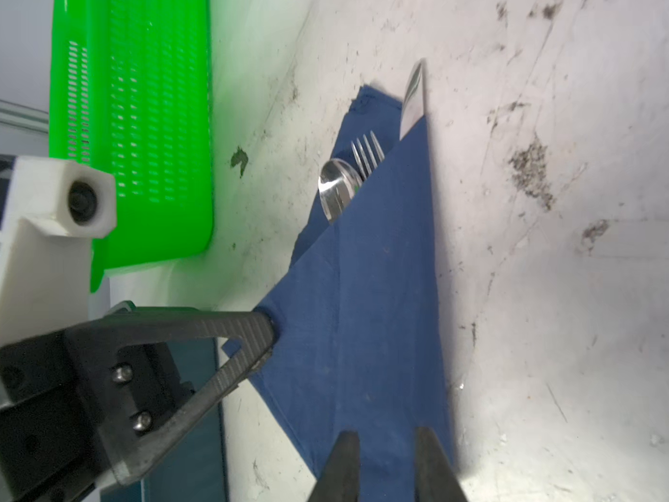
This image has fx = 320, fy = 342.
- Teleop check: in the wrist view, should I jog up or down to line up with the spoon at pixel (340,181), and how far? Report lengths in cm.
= 4.2 up
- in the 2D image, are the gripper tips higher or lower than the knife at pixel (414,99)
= lower
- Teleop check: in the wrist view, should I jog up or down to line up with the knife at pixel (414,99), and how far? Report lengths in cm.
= 8.1 up
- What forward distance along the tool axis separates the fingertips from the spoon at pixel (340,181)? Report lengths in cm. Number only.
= 12.3
